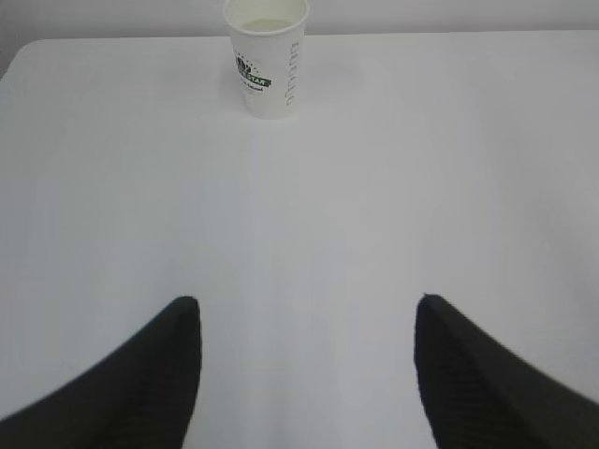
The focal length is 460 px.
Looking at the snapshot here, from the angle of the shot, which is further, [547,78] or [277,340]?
[547,78]

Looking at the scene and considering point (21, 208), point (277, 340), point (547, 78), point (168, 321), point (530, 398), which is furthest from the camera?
point (547, 78)

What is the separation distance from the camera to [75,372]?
13.68 inches

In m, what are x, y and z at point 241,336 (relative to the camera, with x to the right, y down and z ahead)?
(-0.046, 0.101, 0.366)

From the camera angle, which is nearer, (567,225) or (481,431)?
(481,431)

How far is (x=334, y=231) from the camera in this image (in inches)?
16.91

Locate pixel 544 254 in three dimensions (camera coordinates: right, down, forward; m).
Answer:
(0.218, 0.041, 0.414)

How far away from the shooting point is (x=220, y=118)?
0.529m

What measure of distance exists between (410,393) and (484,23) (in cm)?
54.6

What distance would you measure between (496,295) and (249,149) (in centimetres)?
28.1

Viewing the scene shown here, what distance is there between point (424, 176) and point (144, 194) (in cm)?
28.3

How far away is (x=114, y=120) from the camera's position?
1.722ft

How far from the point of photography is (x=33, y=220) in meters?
0.436

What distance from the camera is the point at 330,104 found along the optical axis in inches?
21.53

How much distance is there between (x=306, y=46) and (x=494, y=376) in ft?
1.951

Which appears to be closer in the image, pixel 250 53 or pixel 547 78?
pixel 250 53

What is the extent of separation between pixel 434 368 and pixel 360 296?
0.286 m

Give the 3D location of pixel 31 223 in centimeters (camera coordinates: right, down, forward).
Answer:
(-25.1, 1.3, 43.4)

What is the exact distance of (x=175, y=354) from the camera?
0.099 m

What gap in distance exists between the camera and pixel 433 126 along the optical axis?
1.711 feet

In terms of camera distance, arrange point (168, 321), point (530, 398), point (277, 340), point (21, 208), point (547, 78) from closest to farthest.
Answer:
point (530, 398) → point (168, 321) → point (277, 340) → point (21, 208) → point (547, 78)

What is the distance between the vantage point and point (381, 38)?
633mm

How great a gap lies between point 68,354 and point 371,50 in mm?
496
